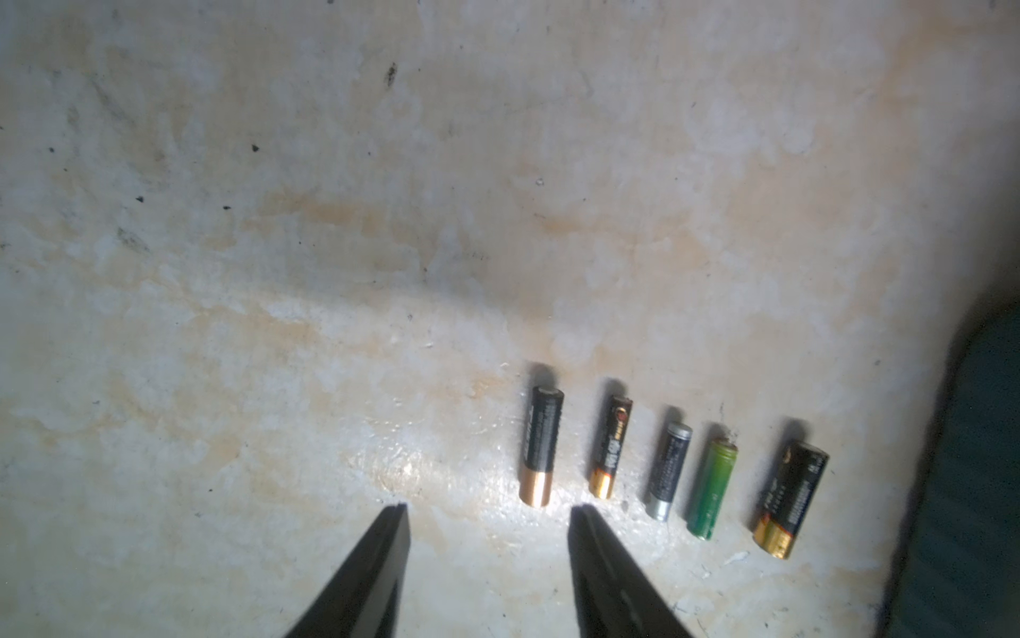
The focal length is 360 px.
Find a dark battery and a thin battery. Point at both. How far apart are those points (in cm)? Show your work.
Dark battery: pixel (802, 466), depth ≈ 15.4 cm
Thin battery: pixel (674, 446), depth ≈ 15.6 cm
Difference across the image ≈ 5.5 cm
Depth difference = 15.6 − 15.4 = 0.2 cm
Distance = √(difference across the image² + depth difference²) = √(5.5² + 0.2²) = 5.5 cm
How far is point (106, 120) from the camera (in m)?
0.15
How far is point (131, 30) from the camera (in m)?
0.14
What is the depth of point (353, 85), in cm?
14.4
